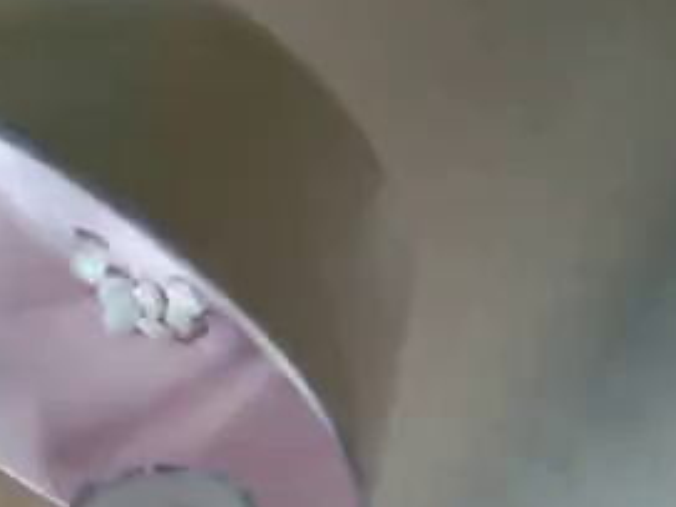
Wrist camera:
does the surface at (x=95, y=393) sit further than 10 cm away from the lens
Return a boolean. true
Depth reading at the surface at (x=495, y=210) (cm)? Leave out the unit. 34.6
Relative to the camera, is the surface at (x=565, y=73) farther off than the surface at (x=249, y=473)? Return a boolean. true
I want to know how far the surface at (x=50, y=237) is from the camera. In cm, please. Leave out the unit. 20.0
